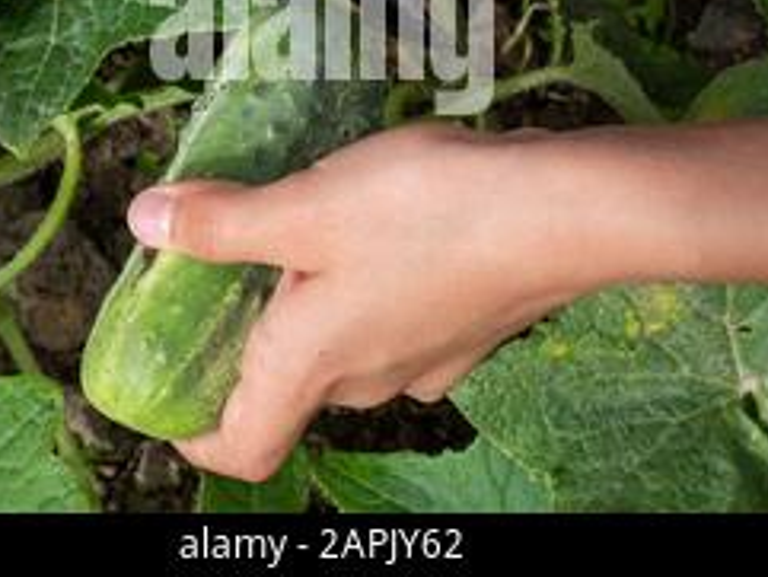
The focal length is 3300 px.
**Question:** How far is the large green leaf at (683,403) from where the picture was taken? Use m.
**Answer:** About 0.994 m

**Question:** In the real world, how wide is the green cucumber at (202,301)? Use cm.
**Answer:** About 4.2 cm

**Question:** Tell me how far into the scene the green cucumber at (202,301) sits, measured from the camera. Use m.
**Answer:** About 0.946 m

